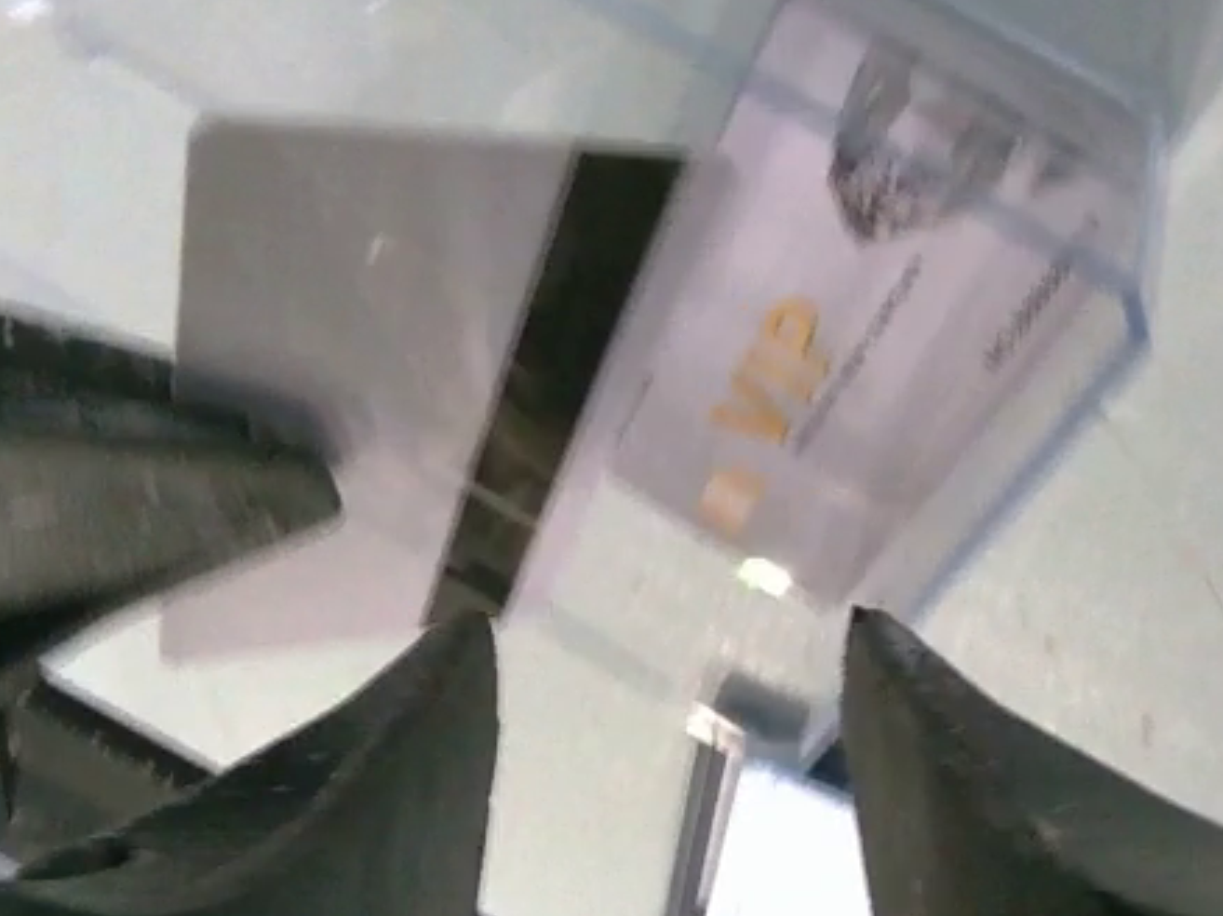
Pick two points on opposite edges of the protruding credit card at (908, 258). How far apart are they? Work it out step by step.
True size: about 8.9 cm
Opposite edges: (777, 569), (997, 49)
Size in pixels = sqrt((997 - 777)^2 + (569 - 49)^2) = 565 px
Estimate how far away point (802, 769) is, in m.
0.266
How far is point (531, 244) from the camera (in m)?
0.124
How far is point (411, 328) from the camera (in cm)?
12.8
